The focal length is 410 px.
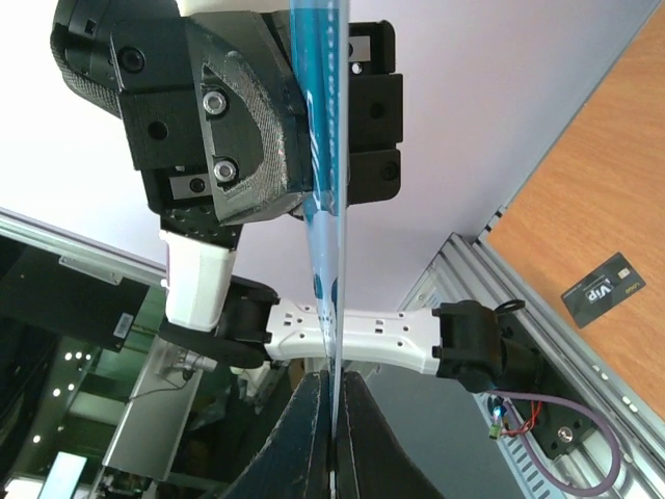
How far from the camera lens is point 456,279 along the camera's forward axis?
2.308 ft

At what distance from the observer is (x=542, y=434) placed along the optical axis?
1.474 feet

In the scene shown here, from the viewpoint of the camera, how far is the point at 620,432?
0.392 m

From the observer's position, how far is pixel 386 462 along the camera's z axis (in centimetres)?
5.6

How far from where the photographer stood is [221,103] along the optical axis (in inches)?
4.84

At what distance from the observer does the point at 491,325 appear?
44.9 cm

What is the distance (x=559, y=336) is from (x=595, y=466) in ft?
0.466

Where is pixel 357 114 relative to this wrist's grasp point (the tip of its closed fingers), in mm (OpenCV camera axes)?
(10, -84, 61)

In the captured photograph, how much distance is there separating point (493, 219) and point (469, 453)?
1.228 ft

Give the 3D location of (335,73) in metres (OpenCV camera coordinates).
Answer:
(0.001, -0.031, 0.072)

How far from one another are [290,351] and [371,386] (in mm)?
423

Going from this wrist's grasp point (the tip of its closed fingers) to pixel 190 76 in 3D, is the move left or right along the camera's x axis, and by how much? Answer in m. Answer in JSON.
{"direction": "left", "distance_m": 0.047}

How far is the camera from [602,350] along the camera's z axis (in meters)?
0.437

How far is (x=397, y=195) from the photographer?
0.717 metres

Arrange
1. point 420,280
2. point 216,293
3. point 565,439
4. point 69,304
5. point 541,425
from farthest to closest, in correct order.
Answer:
point 69,304 > point 420,280 > point 541,425 > point 565,439 > point 216,293

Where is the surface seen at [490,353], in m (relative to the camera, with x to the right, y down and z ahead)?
(0.170, 0.113, 0.428)

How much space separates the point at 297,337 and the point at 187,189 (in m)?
0.316

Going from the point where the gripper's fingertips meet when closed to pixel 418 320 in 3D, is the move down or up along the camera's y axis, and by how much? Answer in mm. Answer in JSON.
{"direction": "down", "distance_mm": 48}

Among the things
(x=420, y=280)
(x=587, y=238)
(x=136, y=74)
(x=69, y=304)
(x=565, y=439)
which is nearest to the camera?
(x=136, y=74)

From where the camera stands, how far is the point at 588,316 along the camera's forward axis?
18.30 inches

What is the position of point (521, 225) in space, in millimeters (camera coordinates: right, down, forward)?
(290, -33, 617)

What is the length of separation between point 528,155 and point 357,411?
0.742m

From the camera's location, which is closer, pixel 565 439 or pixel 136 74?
pixel 136 74

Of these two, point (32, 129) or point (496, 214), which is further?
point (496, 214)

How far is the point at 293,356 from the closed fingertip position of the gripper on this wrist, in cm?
37.7

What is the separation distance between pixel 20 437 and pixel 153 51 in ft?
11.707

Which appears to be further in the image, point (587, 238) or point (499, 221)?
point (499, 221)
